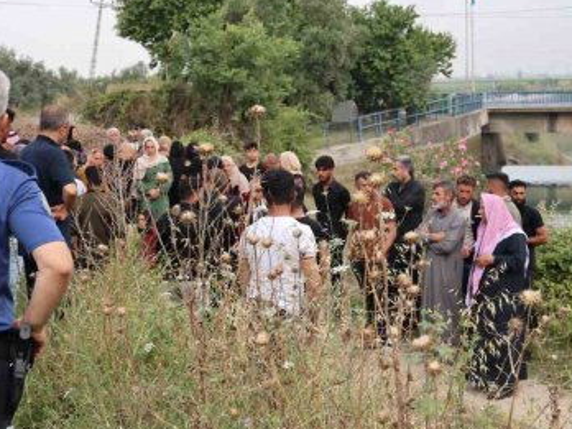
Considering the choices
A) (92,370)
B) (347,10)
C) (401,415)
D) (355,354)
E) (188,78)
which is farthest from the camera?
(347,10)

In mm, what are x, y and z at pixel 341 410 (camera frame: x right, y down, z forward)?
(203, 720, 3367)

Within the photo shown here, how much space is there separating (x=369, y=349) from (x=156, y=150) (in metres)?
6.07

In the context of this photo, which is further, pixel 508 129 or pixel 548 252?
pixel 508 129

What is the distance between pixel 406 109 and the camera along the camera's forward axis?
1700 inches

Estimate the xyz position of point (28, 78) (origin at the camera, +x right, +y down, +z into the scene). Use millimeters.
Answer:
(-14836, -7878, 52905)

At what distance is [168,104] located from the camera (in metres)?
31.3

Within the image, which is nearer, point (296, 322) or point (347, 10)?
point (296, 322)

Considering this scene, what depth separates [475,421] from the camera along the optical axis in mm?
3430

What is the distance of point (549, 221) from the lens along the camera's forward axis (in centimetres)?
908

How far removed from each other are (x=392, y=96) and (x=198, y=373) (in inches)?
1601

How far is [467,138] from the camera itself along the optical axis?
42.0 meters

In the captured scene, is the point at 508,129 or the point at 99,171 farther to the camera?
the point at 508,129

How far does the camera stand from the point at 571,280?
784 centimetres

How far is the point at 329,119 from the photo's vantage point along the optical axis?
123 ft

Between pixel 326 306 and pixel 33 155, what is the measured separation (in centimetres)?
278

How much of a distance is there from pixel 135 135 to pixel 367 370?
278 inches

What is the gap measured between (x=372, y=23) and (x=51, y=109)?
3791 centimetres

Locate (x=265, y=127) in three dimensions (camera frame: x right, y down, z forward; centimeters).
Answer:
(-61, -258, 2703)

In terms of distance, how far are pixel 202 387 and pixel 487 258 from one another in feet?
5.12

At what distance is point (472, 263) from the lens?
6862mm

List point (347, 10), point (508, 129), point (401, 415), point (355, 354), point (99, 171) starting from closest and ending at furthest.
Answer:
point (401, 415)
point (355, 354)
point (99, 171)
point (347, 10)
point (508, 129)

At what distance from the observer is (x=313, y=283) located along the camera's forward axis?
389 centimetres
